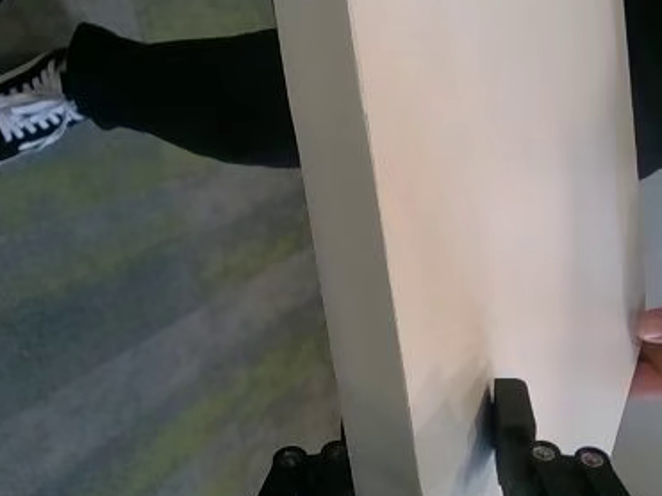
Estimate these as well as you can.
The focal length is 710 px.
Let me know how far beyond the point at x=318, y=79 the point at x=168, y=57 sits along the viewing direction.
~70.0 centimetres
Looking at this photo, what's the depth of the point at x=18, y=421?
~95.0 centimetres
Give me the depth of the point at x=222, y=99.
~76.7 centimetres
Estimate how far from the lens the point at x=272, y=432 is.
~141.1 centimetres
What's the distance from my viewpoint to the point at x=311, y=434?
~152.8 centimetres
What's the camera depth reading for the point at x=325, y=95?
~12.4 centimetres
